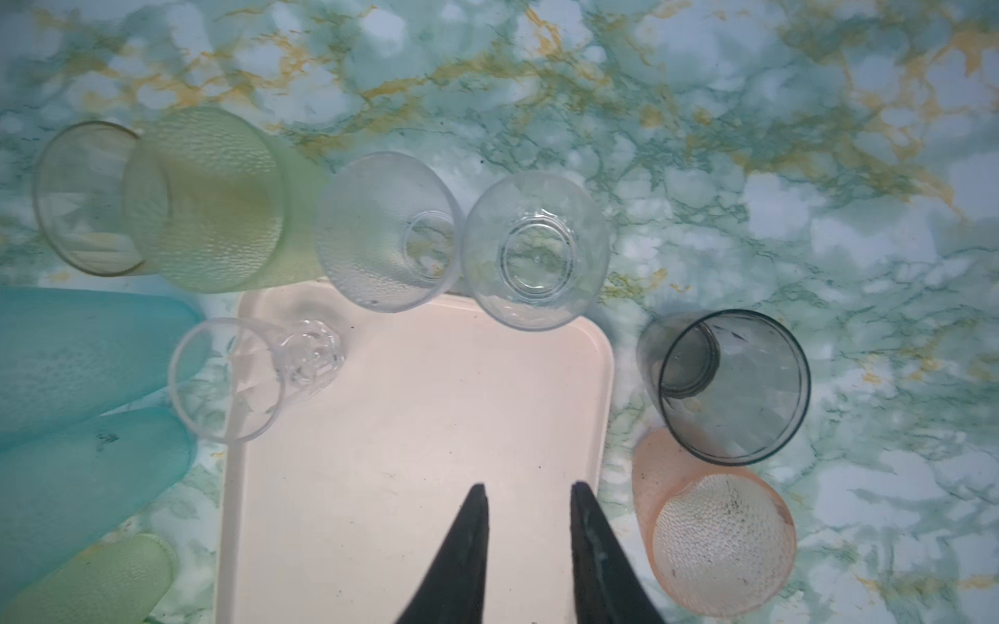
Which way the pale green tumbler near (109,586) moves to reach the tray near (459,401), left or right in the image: right.
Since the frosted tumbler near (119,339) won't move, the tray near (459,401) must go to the left in the image to meet it.
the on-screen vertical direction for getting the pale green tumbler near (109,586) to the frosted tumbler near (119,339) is up
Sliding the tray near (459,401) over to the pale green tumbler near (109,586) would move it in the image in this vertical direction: down.
